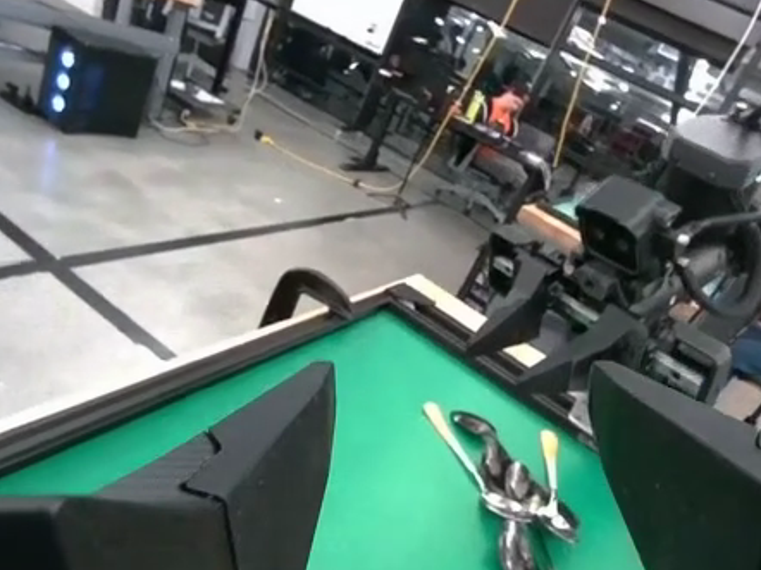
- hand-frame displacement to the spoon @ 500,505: Right 6.6 centimeters / down 29.1 centimeters / forward 30.0 centimeters.
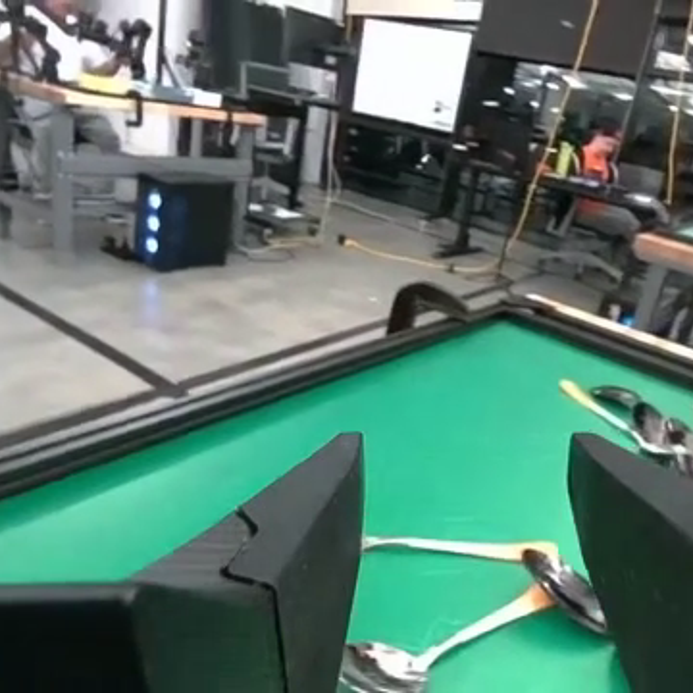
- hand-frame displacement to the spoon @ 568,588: Right 7.2 centimeters / down 17.2 centimeters / forward 16.8 centimeters.
